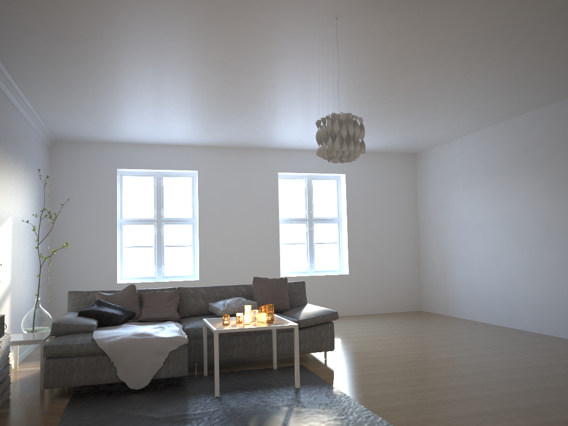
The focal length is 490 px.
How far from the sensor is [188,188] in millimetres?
7921

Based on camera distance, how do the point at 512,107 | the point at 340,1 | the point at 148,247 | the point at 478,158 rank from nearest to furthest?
1. the point at 340,1
2. the point at 512,107
3. the point at 478,158
4. the point at 148,247

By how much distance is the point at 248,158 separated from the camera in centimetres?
797

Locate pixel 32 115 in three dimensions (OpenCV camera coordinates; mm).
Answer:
(-2930, -1231, 5729)

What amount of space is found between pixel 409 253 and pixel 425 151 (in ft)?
5.91

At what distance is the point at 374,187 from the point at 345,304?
2.07 m

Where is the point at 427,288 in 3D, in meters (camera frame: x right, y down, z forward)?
(2.48, 1.16, 8.50)

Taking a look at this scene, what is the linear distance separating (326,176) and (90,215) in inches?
153

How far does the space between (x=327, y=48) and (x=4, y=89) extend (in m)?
3.07

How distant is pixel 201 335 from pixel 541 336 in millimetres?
4082

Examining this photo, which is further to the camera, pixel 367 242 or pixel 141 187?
pixel 367 242

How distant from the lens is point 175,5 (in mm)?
3371

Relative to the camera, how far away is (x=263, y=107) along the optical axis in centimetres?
577

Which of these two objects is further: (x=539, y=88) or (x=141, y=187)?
(x=141, y=187)

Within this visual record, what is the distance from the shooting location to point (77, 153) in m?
7.25

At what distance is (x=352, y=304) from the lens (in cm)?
831

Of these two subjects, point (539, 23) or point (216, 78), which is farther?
point (216, 78)

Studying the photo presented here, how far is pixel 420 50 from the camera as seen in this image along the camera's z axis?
13.9 feet

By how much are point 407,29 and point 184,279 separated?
5.26 m

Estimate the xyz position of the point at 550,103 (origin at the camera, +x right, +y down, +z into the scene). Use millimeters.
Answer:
(3196, -1407, 5899)

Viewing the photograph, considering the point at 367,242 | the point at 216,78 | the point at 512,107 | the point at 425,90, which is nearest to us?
the point at 216,78

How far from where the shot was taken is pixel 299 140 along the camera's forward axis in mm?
7530

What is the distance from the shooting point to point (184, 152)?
303 inches
